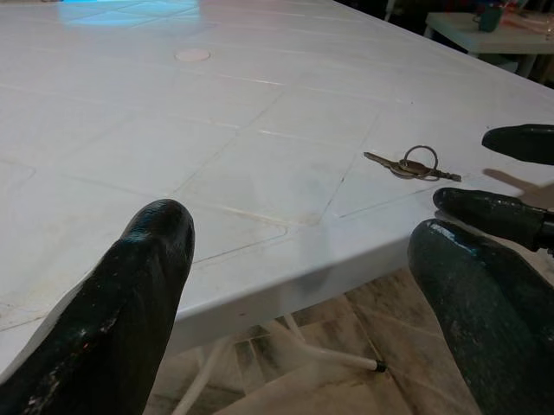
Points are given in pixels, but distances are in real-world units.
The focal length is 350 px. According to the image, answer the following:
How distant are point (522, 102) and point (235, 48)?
0.382 metres

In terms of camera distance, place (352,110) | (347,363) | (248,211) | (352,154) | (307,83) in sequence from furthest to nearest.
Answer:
(347,363)
(307,83)
(352,110)
(352,154)
(248,211)

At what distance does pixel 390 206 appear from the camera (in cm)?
26.1

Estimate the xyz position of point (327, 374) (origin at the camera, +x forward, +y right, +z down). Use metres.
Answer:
(0.864, 0.117, 0.407)

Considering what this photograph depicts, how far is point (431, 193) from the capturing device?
0.892 feet

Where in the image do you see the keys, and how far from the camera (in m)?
(408, 165), 0.295 m

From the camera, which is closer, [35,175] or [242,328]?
[242,328]

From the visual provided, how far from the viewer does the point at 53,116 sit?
0.353 m

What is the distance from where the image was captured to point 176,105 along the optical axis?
1.228 feet

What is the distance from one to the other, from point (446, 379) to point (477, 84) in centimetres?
74.4

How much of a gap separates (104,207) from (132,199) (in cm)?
2.0

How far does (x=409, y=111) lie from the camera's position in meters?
0.376

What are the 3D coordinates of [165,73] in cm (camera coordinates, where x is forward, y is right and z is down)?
(43.8, -14.5, -17.3)

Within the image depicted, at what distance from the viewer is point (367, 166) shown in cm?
29.7

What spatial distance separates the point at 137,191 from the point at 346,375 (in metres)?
0.782

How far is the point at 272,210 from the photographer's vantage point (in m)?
0.254

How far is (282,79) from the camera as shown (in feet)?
1.412
